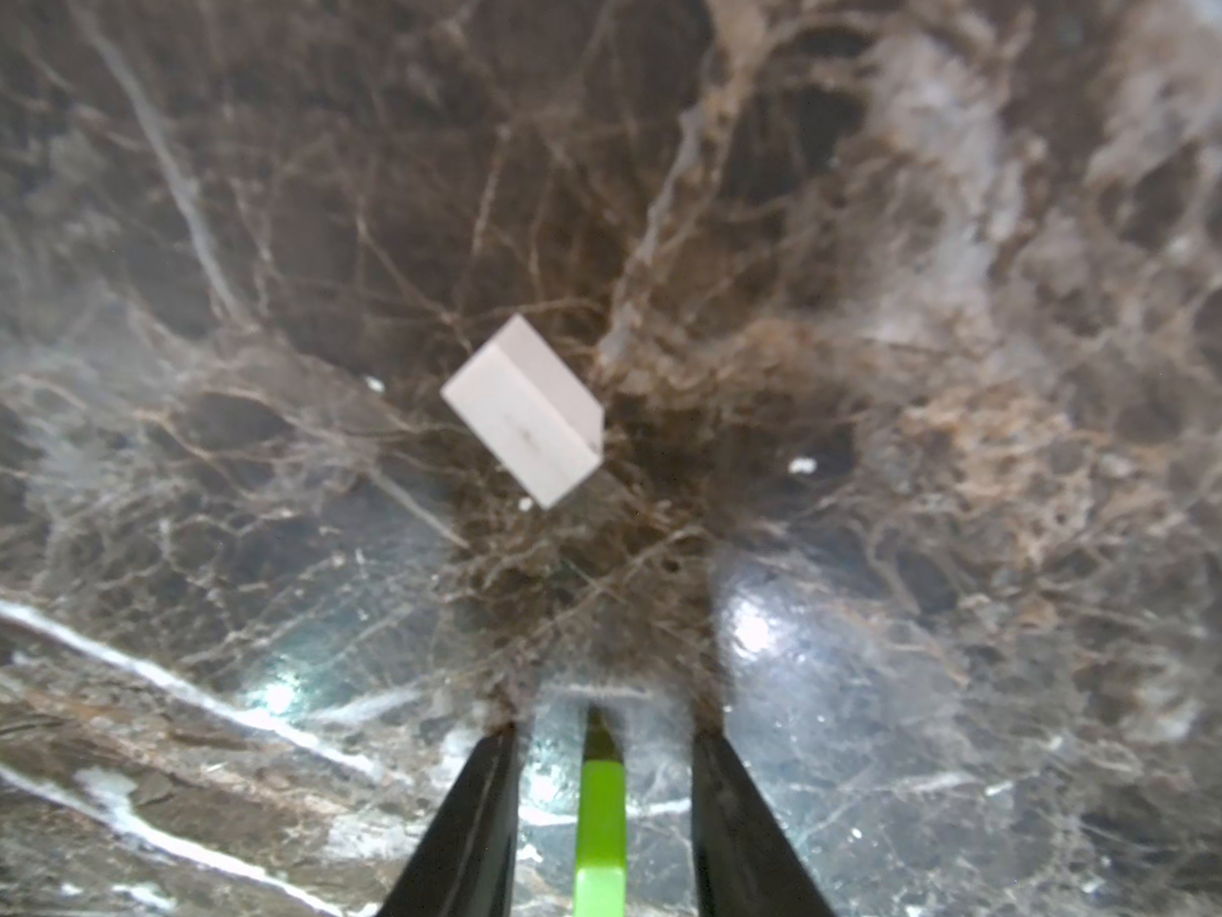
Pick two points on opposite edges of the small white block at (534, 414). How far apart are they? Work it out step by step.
True size ≈ 1.6 cm
Endpoints: (477, 351), (588, 474)
Apparent size = √((588 - 477)² + (474 - 351)²) = 166 px
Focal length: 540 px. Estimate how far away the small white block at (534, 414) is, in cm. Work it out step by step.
Depth = focal length · true size / apparent size = 540 · 1.6 / 166 = 5.2 cm
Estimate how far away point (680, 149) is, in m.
0.06
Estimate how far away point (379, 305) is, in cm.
6.7
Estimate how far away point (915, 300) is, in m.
0.07
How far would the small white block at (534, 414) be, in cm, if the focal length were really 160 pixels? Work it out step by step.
Depth = focal length · true size / apparent size = 160 · 1.6 / 166 = 1.5 cm
